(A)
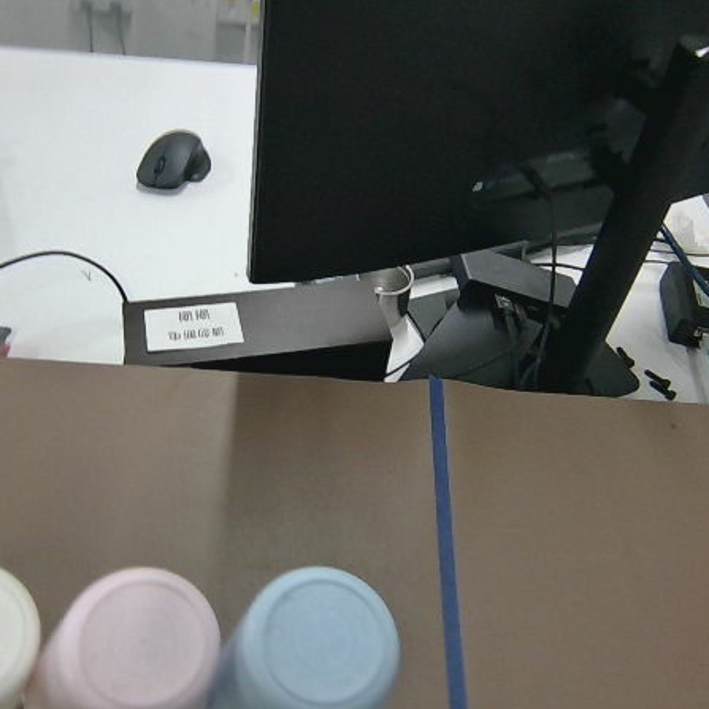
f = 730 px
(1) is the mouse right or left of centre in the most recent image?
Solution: left
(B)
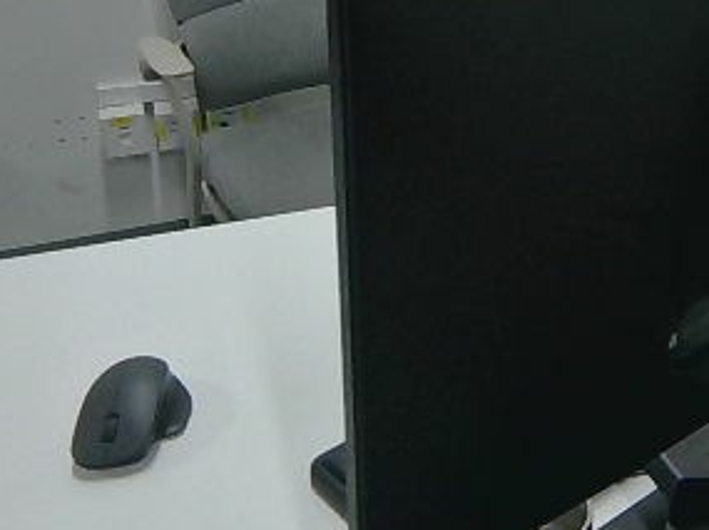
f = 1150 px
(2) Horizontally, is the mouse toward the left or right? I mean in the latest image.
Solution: left
